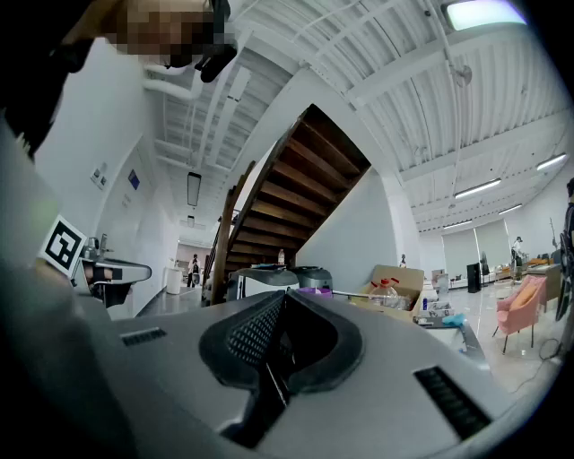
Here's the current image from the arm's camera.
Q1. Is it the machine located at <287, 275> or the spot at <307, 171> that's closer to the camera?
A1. the machine located at <287, 275>

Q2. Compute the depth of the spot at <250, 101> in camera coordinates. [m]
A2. approximately 1.044 m

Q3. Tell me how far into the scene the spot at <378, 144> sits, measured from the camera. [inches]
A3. approximately 47.4 in

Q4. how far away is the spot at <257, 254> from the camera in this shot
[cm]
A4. approximately 220.1 cm

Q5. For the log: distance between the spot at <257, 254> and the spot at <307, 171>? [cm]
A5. approximately 149.4 cm

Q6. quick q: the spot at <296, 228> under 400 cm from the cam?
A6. yes

